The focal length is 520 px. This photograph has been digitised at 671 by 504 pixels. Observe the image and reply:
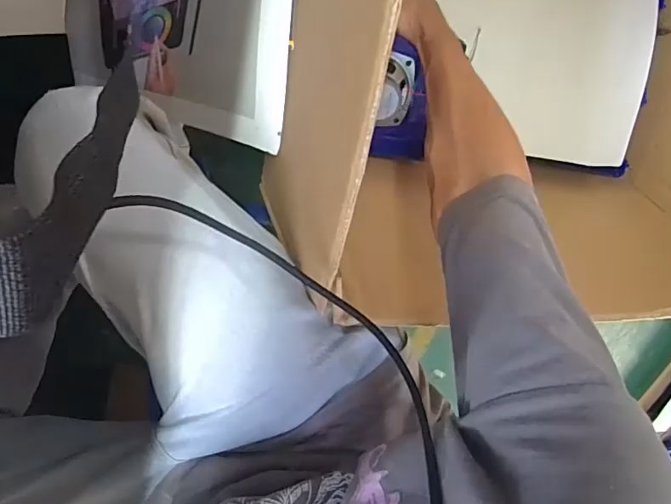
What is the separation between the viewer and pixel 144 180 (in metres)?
0.315

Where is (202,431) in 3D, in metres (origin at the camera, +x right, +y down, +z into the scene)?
(-0.110, 0.158, 0.425)

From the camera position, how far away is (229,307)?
36.0 cm

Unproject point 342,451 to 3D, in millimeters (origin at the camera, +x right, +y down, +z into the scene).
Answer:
(12, 167, 421)

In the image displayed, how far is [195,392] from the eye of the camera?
1.312ft

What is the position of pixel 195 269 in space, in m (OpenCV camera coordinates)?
(-0.094, 0.012, 0.343)

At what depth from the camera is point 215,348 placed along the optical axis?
1.207ft

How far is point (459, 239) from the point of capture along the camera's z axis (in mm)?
334

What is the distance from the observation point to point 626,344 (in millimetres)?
1467

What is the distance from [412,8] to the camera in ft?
1.693

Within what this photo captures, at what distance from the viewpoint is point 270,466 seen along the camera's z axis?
42.8cm

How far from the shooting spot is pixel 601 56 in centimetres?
71.3
